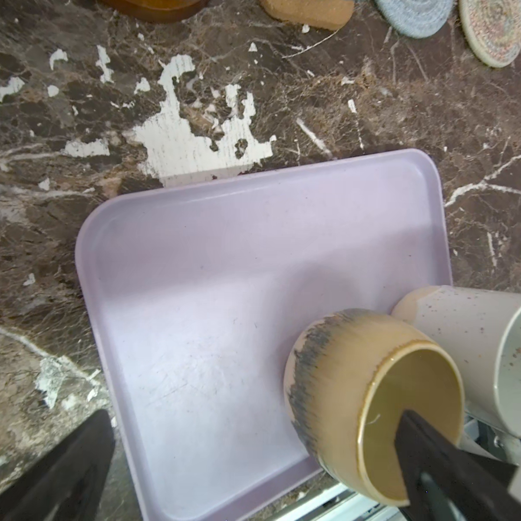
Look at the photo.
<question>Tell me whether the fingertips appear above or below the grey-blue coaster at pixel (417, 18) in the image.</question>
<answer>below</answer>
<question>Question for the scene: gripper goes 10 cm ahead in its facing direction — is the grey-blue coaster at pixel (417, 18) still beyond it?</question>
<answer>yes</answer>
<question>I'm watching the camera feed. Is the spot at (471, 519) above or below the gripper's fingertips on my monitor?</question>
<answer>below</answer>
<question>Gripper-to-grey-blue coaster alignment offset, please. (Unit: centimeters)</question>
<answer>15.8 cm to the right; 15.4 cm up</answer>
